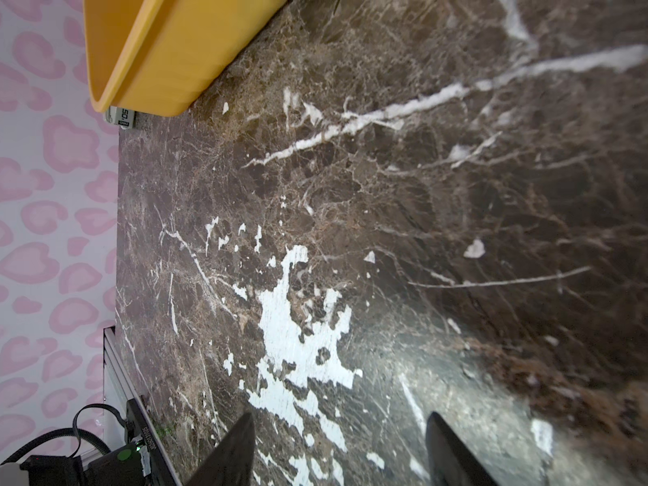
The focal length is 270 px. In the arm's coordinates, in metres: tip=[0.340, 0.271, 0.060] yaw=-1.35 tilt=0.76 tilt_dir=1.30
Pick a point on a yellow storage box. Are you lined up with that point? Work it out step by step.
Yellow storage box: at (160, 46)
Going straight down, the gripper lands at: (407, 341)
Offset right in the image: about -0.157 m
Offset up in the image: about 0.158 m
Image right, in the arm's axes = (cos(yaw), sin(yaw)) = (cos(-1.35), sin(-1.35)) = (0.219, -0.976)
Image up, in the arm's axes = (-sin(yaw), cos(yaw)) = (0.976, 0.219)
Move = offset right * image right + offset up * image up = -0.157 * (0.219, -0.976) + 0.158 * (0.976, 0.219) = (0.120, 0.188) m
New position = tip + move = (0.340, 0.271) + (0.120, 0.188) = (0.460, 0.459) m
Length of the move = sqrt(0.120^2 + 0.188^2) = 0.223 m
Lined up (within 0.02 m)? 0.223 >= 0.02, so no
